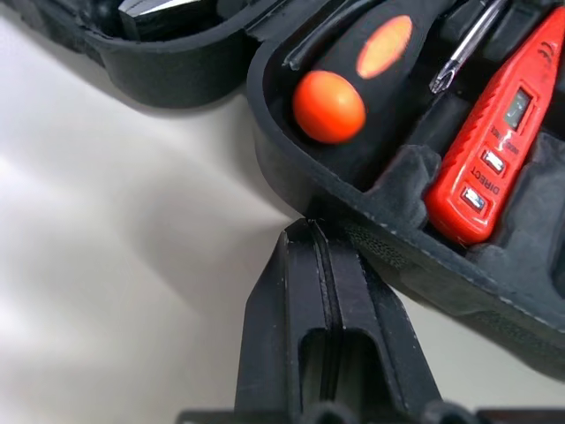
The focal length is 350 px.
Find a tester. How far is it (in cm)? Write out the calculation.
Position in the image: (485, 169)
Edge pixels: (473, 107), (535, 138)
Span in the image = sqrt((535 - 473)**2 + (138 - 107)**2) = 69 px
Real span ~ 2.0 cm
Depth = focal length * real span / span in the image = 350 * 2.0 / 69 = 10.1 cm
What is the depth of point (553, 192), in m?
0.10
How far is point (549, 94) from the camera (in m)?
0.11
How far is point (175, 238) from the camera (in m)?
0.10
